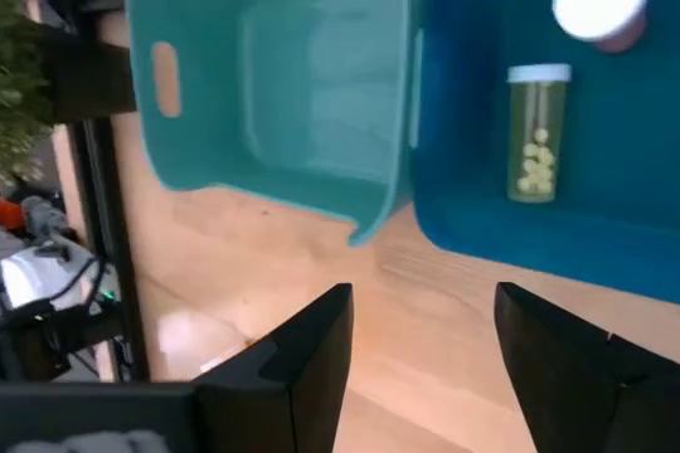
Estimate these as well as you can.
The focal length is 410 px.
Would the blue bin seen at (660, 227) be cut away before the middle if you cropped the photo bit by bit from its left side?
no

If we cropped this photo down to only its left half, would the blue bin seen at (660, 227) still be in it?
no

